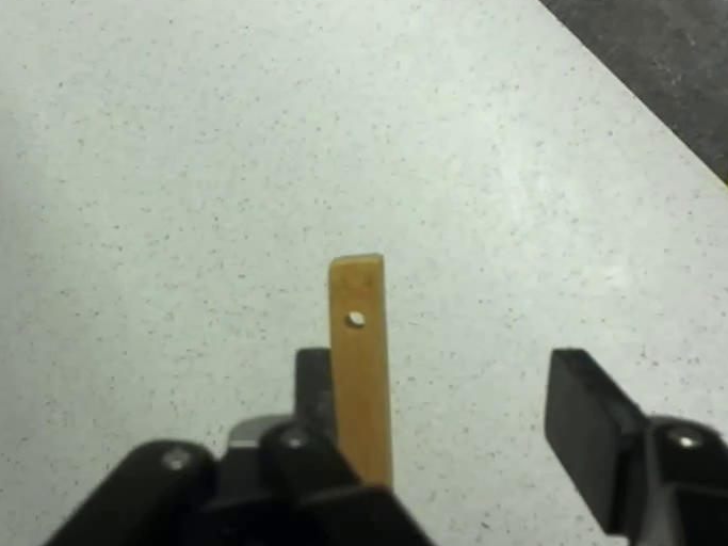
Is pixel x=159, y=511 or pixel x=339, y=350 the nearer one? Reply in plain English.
Depth-wise, of pixel x=159, y=511 and pixel x=339, y=350, the nearer is pixel x=159, y=511.
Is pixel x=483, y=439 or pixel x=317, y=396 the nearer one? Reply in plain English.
Depth-wise, of pixel x=483, y=439 and pixel x=317, y=396, the nearer is pixel x=317, y=396.
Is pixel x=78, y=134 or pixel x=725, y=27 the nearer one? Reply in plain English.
Depth-wise, of pixel x=78, y=134 and pixel x=725, y=27, the nearer is pixel x=78, y=134.
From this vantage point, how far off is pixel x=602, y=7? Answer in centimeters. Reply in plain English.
Pixel x=602, y=7 is at a depth of 135.4 cm.
